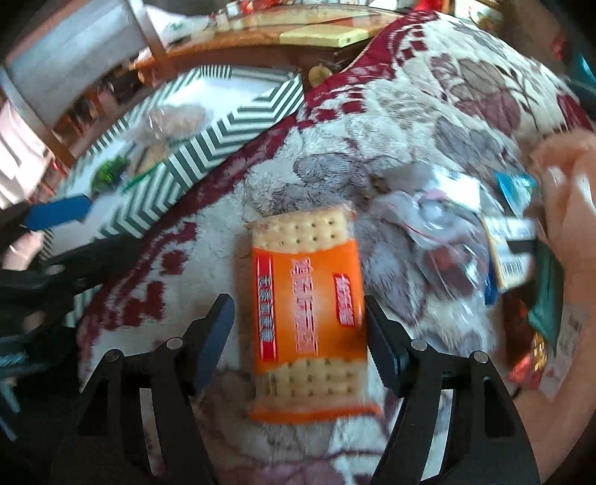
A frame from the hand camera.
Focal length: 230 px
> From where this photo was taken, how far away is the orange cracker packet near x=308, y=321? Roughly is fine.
approx. 10 centimetres
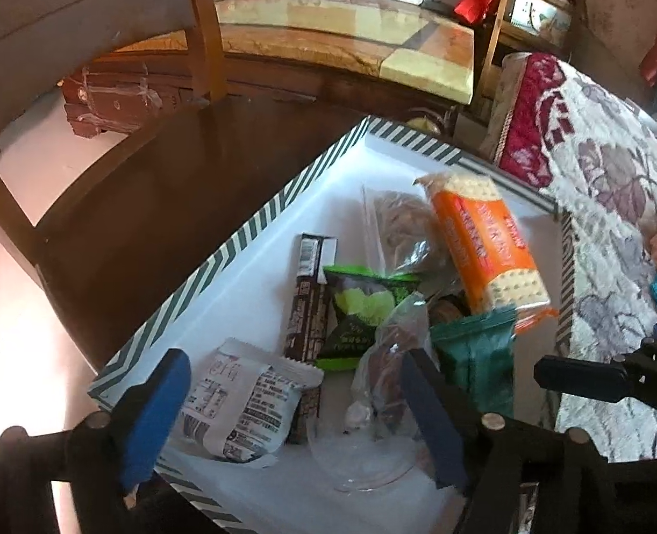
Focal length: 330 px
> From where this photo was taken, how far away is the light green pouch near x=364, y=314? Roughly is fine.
approx. 18 centimetres
